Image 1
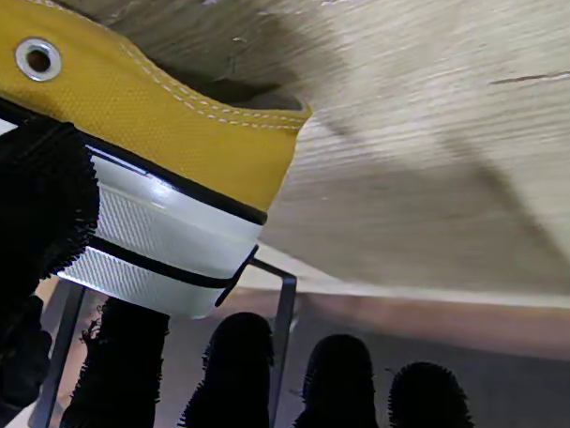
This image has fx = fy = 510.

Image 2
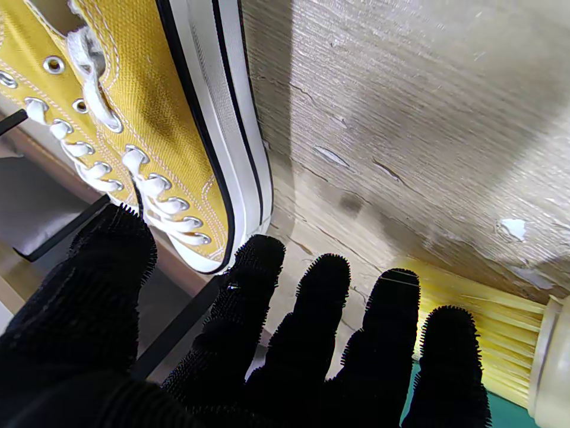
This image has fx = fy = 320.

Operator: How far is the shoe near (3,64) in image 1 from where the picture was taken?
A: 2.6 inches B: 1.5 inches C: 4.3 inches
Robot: C: 4.3 inches
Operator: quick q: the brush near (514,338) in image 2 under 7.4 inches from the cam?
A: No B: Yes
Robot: B: Yes
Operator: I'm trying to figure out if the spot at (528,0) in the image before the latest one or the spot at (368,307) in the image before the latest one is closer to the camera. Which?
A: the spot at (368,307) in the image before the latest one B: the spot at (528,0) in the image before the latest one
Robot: B: the spot at (528,0) in the image before the latest one
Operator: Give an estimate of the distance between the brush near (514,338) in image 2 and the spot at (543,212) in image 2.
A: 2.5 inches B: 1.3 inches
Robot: A: 2.5 inches
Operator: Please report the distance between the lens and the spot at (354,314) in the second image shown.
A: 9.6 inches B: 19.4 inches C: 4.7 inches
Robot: A: 9.6 inches
